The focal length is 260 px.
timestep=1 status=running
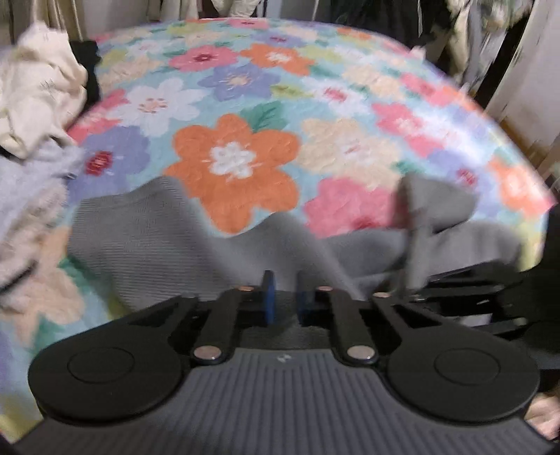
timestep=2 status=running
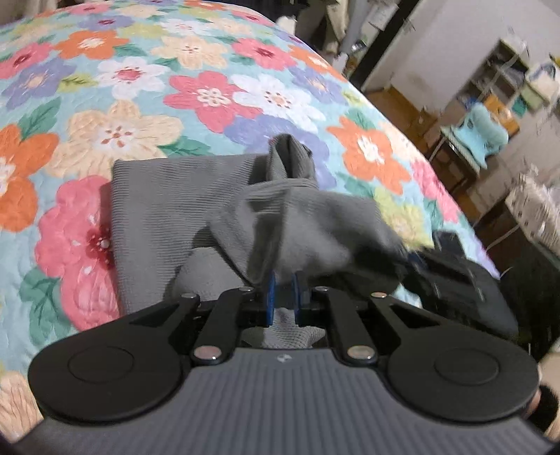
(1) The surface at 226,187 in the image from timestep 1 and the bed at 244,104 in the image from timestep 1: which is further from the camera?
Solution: bed at 244,104 in the image from timestep 1
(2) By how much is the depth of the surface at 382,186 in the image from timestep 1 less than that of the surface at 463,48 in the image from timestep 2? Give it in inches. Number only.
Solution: 58.3
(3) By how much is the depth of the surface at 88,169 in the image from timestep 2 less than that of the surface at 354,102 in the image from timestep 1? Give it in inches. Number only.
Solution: 8.9
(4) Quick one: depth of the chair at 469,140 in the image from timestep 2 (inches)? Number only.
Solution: 58.0
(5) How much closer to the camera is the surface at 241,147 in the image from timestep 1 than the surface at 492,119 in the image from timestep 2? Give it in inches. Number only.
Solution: 39.3
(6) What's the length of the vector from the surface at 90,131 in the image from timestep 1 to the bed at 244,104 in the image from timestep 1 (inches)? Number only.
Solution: 10.1
